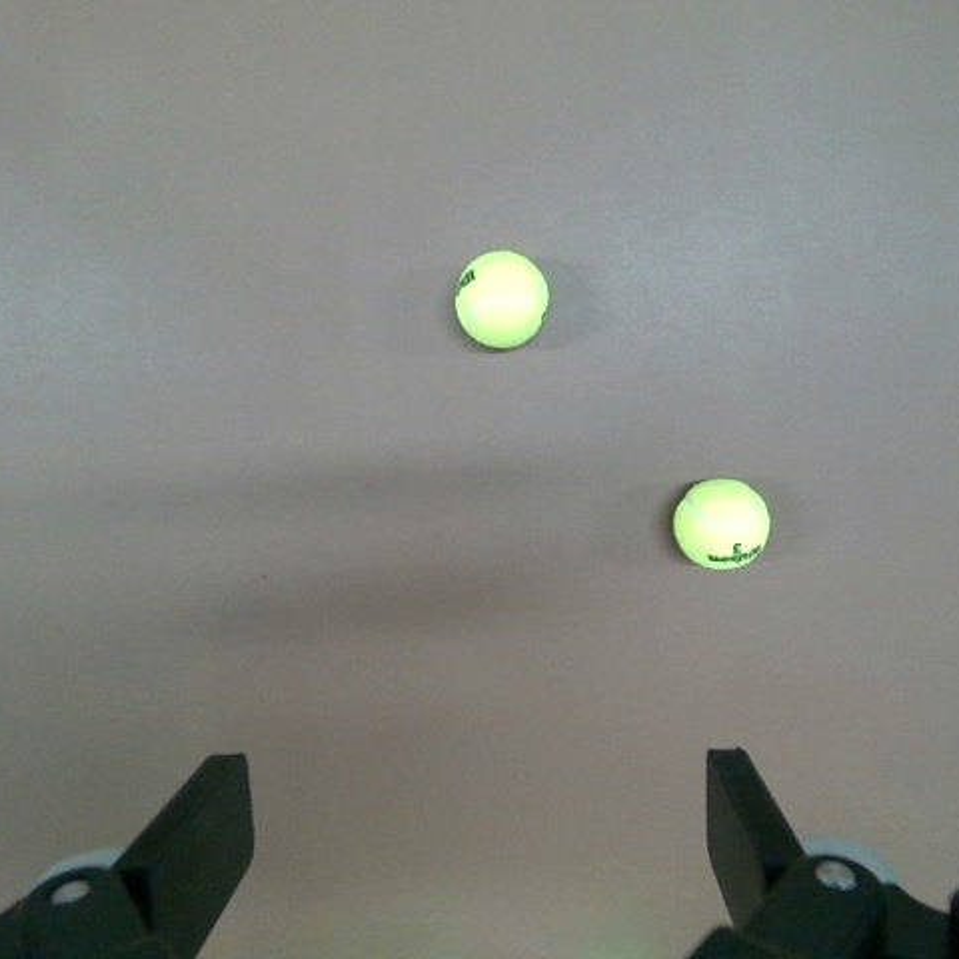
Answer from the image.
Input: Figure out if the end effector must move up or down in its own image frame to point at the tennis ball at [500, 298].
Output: up
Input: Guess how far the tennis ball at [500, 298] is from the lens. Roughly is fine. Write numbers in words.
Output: fifty-three centimetres
